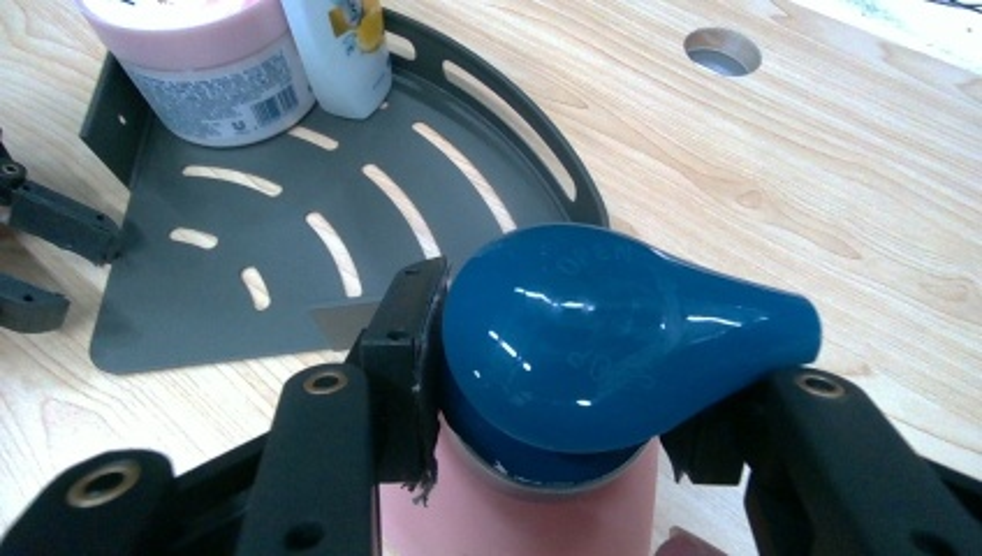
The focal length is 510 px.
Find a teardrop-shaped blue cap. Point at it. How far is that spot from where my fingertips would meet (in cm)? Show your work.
Where the fingertips would meet: pixel (530, 306), depth ≈ 11.2 cm
Teardrop-shaped blue cap: pixel (603, 337), depth ≈ 6.9 cm
Ahead = object depth − fingertip depth = 6.9 − 11.2 = -4.3 cm
Right of the fingertips ≈ 0.7 cm
Down from the fingertips ≈ 0.2 cm
Distance = √(ahead² + right² + down²) = √((-4.3)² + 0.7² + 0.2²) = 4.4 cm
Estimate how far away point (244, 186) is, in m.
0.259
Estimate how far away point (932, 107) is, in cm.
30.7
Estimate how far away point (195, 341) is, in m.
0.216
